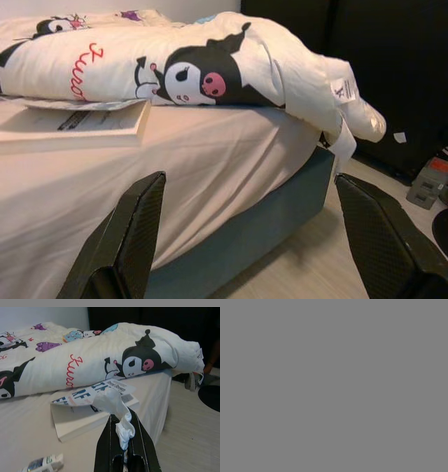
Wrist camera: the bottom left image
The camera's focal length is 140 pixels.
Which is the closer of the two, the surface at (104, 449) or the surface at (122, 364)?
surface at (104, 449)
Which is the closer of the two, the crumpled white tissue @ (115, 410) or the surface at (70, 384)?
crumpled white tissue @ (115, 410)
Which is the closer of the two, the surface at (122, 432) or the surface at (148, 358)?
surface at (122, 432)
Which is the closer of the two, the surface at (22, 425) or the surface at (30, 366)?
surface at (22, 425)
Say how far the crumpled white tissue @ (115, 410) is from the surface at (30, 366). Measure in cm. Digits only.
38.9
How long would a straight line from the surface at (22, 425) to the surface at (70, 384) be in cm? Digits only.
16.3
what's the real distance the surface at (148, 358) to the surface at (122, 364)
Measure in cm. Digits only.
8.2
